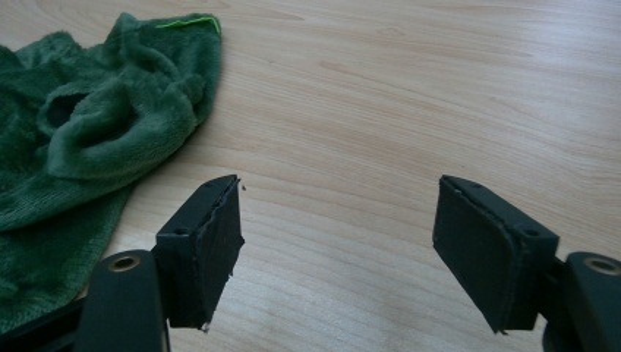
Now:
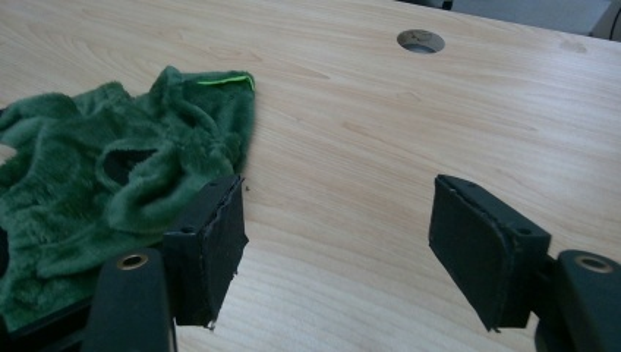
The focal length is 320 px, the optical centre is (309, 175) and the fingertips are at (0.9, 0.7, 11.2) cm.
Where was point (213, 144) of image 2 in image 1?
[170, 83]
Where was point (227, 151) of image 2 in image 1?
[184, 88]
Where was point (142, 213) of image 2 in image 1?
[85, 155]
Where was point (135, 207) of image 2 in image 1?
[75, 149]
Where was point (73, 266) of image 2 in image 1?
[9, 219]
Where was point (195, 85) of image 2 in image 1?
[152, 29]
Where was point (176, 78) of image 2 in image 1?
[131, 24]
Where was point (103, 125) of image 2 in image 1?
[47, 75]
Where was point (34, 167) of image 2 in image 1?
out of view
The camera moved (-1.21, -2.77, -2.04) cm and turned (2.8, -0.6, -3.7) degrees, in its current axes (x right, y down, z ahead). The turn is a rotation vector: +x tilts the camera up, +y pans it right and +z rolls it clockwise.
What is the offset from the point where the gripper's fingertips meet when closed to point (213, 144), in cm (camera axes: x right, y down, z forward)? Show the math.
In image 1: (170, 83)
Lens distortion: small
With the camera's turn undone = (170, 83) rotated by (-2.8, 0.6, 3.7) degrees = (181, 92)
Parallax in y = 92 - 144 = -52 px
Pixels from centre = 92 - 175 = -83 px
Depth = (focal length * move down - pixels from centre * move ahead) / parallax = (320 * (-2.77) - (-83) * (-2.04)) / (-52) = (-886.4 - 169.32) / (-52) = -1055.72 / (-52) = 20.3 cm
Right of the camera = (x - centre x) * depth / focal length = (213 - 309) * 20.3 / 320 = -6.1 cm
Down from the camera = (y - centre y) * depth / focal length = (144 - 175) * 20.3 / 320 = -2.0 cm
From the fingertips = (right, down, depth) - fingertips = (-6.1, -2.0, 20.3) - (0.9, 0.7, 11.2) = (-7.0, -2.7, 9.1) cm
If I closed now, would that point be between the fingertips? no
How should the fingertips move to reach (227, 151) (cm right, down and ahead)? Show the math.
In image 1: (184, 88)
Lens distortion: small
With the camera's turn undone = (184, 88) rotated by (-2.8, 0.6, 3.7) degrees = (195, 97)
Parallax in y = 97 - 151 = -54 px
Pixels from centre = 97 - 175 = -78 px
Depth = (focal length * move down - pixels from centre * move ahead) / parallax = (320 * (-2.77) - (-78) * (-2.04)) / (-54) = (-886.4 - 159.12) / (-54) = -1045.52 / (-54) = 19.4 cm
Right of the camera = (x - centre x) * depth / focal length = (227 - 309) * 19.4 / 320 = -5.0 cm
Down from the camera = (y - centre y) * depth / focal length = (151 - 175) * 19.4 / 320 = -1.5 cm
From the fingertips = (right, down, depth) - fingertips = (-5.0, -1.5, 19.4) - (0.9, 0.7, 11.2) = (-5.9, -2.2, 8.2) cm
If I closed now, would that point be between the fingertips? no
